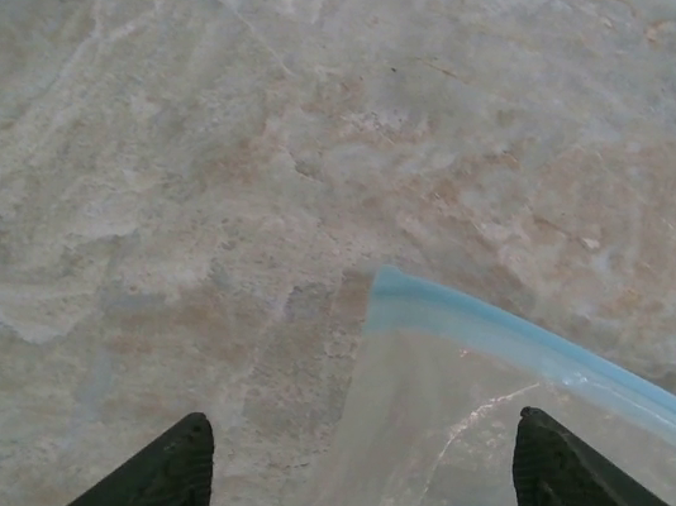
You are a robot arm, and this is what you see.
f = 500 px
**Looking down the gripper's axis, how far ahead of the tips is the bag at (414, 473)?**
About 2.2in.

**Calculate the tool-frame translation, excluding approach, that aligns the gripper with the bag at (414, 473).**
Right 0.7in, down 3.0in.

